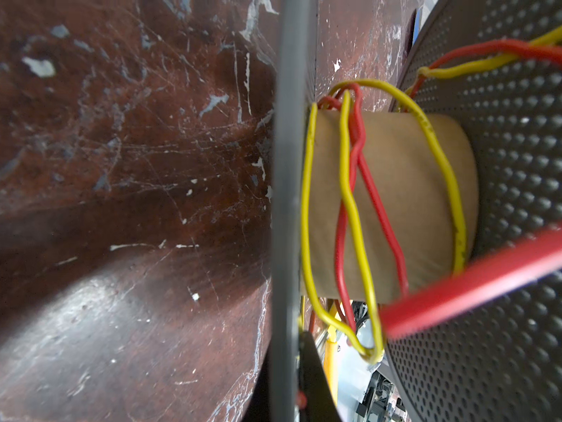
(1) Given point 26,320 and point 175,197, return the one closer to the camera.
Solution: point 26,320
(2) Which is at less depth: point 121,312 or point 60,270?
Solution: point 60,270
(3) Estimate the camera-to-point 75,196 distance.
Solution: 91 mm
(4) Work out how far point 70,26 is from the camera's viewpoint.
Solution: 81 mm
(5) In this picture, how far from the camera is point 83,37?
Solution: 85 mm
